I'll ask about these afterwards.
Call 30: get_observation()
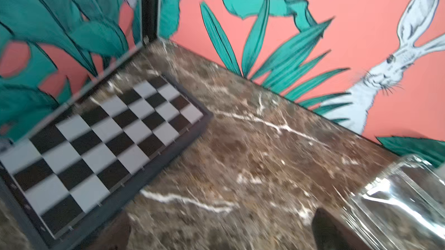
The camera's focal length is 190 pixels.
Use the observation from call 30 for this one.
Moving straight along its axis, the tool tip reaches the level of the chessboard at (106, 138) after 146 millimeters.
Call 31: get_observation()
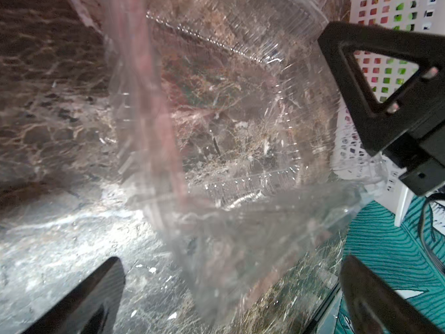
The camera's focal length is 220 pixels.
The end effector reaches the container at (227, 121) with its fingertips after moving 2 millimeters to the left, 20 millimeters up and 106 millimeters forward.
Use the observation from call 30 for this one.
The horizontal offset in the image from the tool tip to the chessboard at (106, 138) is 149 millimeters to the left.
